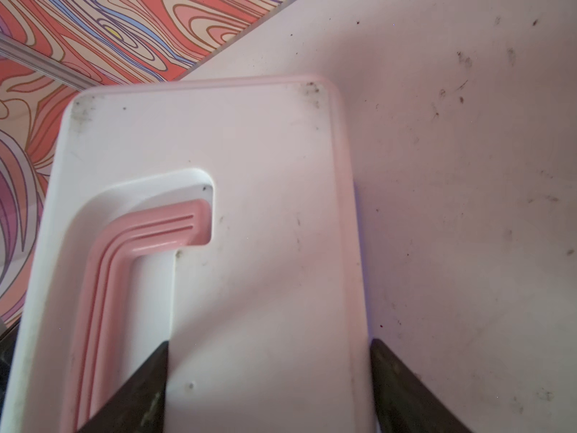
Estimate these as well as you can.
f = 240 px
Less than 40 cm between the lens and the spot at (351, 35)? yes
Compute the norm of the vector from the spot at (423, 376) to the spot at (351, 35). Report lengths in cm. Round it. approx. 30 cm
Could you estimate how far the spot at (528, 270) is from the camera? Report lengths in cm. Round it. approx. 16 cm
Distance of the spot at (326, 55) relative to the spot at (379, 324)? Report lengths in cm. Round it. approx. 27 cm
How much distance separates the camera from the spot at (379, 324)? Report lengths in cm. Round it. approx. 20 cm
